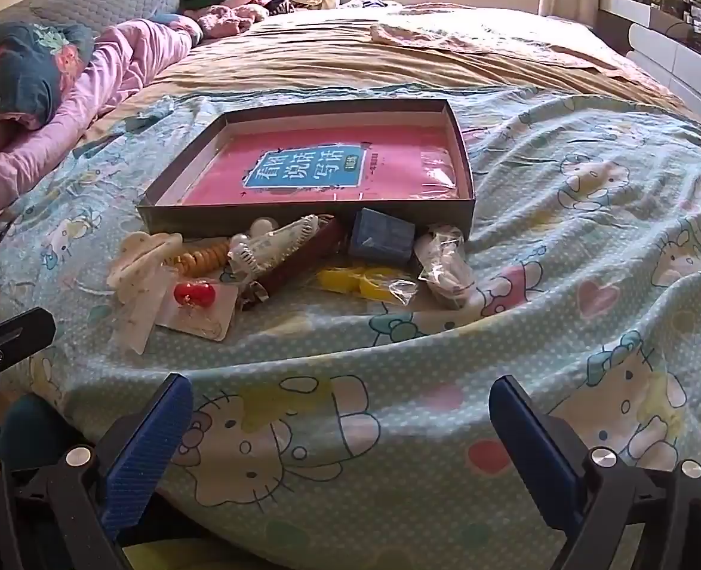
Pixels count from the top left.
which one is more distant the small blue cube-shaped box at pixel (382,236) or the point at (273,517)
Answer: the small blue cube-shaped box at pixel (382,236)
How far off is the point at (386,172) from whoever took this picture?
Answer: 35.2 centimetres
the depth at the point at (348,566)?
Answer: 16.4 centimetres
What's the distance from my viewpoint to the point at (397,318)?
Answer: 22.3 centimetres
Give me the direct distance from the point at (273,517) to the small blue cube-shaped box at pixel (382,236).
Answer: 19.5 centimetres
